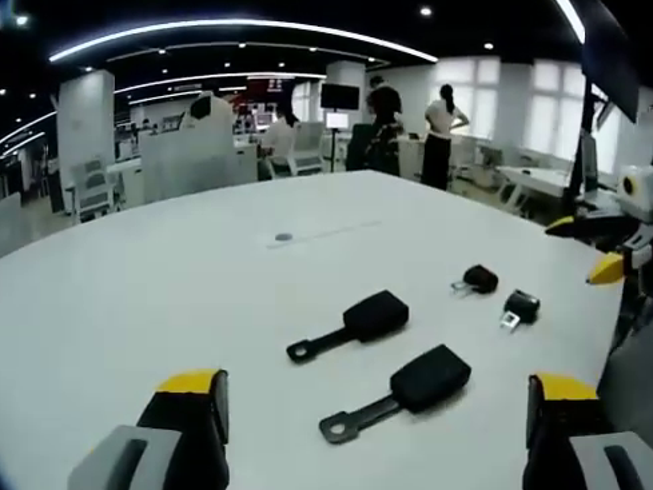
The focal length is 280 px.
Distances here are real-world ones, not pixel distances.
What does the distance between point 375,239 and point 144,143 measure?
124.3 cm

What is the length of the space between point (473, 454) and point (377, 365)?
0.483 feet

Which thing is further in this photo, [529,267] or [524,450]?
[529,267]

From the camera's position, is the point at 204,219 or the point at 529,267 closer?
the point at 529,267

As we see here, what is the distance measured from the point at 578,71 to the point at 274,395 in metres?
4.669

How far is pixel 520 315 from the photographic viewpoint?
1.083 ft

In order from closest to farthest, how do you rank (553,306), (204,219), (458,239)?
(553,306) → (458,239) → (204,219)

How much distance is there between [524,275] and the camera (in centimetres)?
44.3

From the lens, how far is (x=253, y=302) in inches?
15.99

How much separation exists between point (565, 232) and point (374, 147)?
287.2 centimetres

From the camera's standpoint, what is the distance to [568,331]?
29.1 centimetres

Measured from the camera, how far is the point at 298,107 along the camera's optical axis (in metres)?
5.633

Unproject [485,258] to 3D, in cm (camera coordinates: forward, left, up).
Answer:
(51.4, -32.3, -2.9)

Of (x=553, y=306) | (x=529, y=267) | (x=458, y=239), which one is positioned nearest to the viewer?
(x=553, y=306)

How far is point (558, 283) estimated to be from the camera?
1.333 ft

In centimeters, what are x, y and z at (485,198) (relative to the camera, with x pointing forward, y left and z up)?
(340.7, -216.4, 65.1)

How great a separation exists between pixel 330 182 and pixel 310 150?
1918 millimetres

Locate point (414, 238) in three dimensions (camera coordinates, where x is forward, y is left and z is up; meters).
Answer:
(0.606, -0.195, 0.015)

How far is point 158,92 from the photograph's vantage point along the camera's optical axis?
197.76 inches

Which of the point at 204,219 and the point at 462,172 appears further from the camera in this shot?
the point at 462,172

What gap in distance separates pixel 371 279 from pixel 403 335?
0.136 metres

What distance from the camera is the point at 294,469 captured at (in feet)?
0.609

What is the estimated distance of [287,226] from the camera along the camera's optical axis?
674 millimetres
